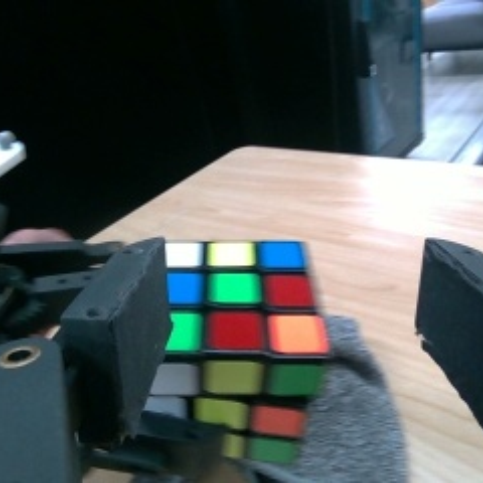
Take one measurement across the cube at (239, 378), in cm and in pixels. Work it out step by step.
Real size ≈ 7.4 cm
Edges: (231, 456), (253, 242)
Apparent size = √((253 − 231)² + (456 − 242)²) = 215 px
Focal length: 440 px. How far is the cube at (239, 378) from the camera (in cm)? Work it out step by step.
Distance from the camera = focal length × real size / apparent size = 440 × 7.4 / 215 = 15.1 cm
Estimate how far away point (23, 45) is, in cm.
87.6
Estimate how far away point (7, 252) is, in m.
0.182
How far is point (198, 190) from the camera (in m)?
0.615
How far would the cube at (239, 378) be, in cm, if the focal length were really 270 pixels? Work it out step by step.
Distance from the camera = focal length × real size / apparent size = 270 × 7.4 / 215 = 9.3 cm
